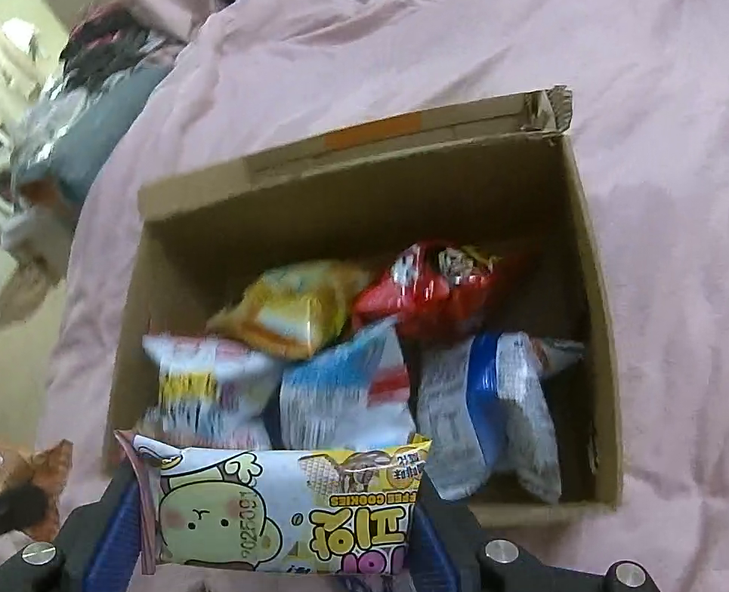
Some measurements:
Please determine how far apart the spot at (577, 343) and the spot at (16, 60) are. Report lengths in inches.
130.8
The spot at (577, 343) or the spot at (51, 180), which one's closer?
spot at (577, 343)
In terms of distance to the camera, which is greater: the spot at (464, 384) or the spot at (493, 202)?
spot at (493, 202)
